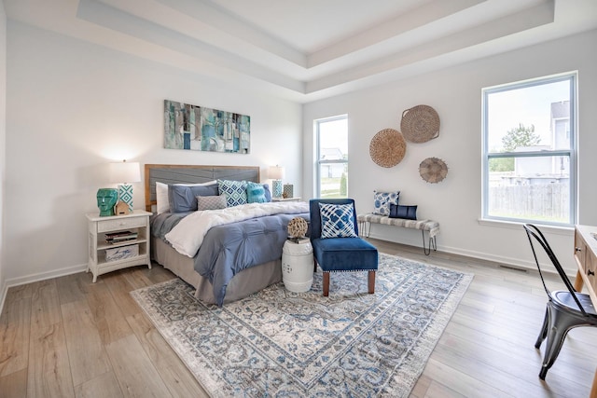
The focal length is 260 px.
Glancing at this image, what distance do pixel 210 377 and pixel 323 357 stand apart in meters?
0.68

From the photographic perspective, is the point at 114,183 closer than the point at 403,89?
Yes

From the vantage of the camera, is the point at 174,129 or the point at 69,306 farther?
the point at 174,129

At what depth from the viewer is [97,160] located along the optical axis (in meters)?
3.20

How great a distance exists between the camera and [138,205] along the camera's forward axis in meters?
3.56

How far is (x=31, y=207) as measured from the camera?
2811mm

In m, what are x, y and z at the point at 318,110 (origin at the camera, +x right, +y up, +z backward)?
(0.42, 1.84, -5.46)

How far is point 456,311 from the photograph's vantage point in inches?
87.4

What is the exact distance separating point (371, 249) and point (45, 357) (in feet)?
8.08

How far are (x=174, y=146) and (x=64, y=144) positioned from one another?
1.22m

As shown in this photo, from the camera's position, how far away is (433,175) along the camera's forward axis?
13.0 feet

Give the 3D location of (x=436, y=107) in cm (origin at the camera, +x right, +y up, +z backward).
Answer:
(205, 136, -392)

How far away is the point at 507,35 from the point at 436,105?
1124 millimetres

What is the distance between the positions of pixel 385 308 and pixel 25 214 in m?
3.74

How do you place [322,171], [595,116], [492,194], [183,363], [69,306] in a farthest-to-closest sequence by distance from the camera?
[322,171], [492,194], [595,116], [69,306], [183,363]

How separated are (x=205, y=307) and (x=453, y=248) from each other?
136 inches

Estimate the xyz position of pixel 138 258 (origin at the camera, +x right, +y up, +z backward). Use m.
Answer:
(-1.89, -0.71, -3.12)

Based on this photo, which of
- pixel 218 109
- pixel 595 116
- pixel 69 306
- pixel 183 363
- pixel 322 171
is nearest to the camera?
pixel 183 363

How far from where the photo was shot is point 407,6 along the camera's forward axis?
295 cm

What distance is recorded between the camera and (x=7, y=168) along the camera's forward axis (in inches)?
105

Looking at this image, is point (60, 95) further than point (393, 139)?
No

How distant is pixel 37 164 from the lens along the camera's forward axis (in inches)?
111

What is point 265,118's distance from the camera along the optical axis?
16.5ft
